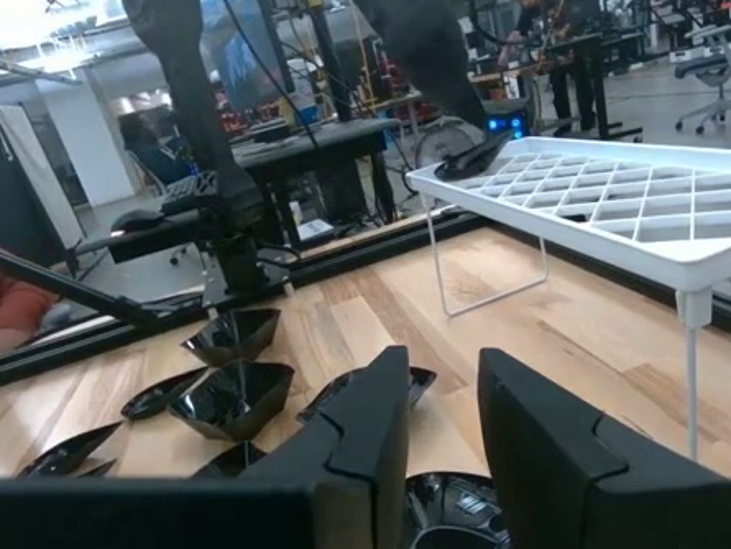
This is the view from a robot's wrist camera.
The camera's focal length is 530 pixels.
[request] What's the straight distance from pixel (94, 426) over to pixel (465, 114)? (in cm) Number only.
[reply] 46.2
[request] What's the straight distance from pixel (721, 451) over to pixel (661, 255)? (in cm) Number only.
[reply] 17.7
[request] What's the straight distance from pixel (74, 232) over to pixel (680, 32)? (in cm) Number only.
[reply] 491.9
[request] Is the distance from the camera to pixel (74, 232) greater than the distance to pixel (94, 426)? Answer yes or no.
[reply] Yes
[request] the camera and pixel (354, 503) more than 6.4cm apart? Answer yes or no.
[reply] No
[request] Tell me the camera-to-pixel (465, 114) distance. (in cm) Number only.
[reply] 49.1
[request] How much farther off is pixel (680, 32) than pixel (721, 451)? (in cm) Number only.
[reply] 384.9
